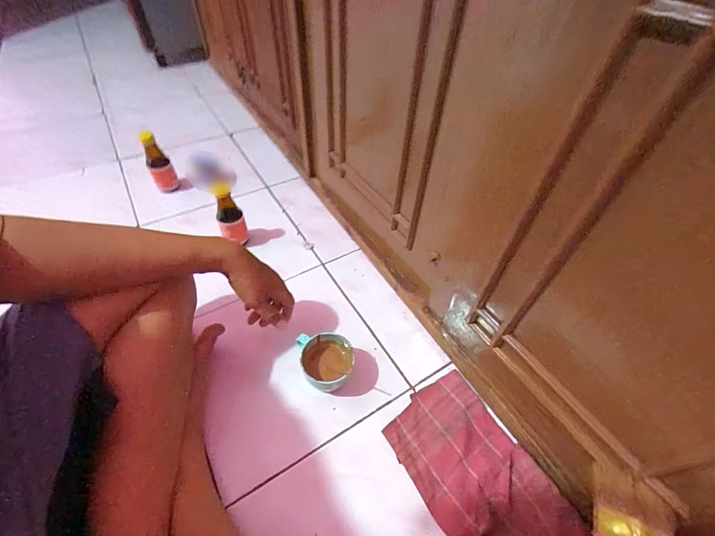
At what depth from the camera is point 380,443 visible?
47.5 centimetres

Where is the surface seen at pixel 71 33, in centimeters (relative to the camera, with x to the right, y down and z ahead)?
(-143.9, -118.1, 169.1)

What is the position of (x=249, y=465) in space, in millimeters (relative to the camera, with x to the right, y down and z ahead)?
(-149, 272, 464)

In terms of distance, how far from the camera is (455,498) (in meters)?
0.435

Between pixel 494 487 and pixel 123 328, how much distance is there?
1.656 feet

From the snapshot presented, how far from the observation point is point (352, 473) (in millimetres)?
453

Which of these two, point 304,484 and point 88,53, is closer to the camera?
point 304,484

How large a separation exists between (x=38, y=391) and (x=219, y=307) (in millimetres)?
282

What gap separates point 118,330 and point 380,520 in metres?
0.393

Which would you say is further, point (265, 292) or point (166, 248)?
point (265, 292)

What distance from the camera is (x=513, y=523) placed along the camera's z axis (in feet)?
1.362

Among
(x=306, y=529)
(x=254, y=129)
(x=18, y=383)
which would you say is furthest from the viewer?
(x=254, y=129)

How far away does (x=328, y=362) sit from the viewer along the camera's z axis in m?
0.526

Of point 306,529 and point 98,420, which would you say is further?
point 306,529

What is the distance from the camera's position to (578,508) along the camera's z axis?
1.361 feet

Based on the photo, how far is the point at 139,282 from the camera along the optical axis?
40.2cm

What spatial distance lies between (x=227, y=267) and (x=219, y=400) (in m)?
0.218

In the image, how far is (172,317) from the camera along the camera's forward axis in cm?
42.8

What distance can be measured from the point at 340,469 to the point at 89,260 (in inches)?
15.93

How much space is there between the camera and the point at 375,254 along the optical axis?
68.3 cm

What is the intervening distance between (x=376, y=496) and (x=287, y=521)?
11.7 cm

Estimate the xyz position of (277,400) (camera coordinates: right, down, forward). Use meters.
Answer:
(-0.126, 0.207, 0.526)

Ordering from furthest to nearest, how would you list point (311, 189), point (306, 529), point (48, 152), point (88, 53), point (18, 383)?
1. point (88, 53)
2. point (48, 152)
3. point (311, 189)
4. point (306, 529)
5. point (18, 383)
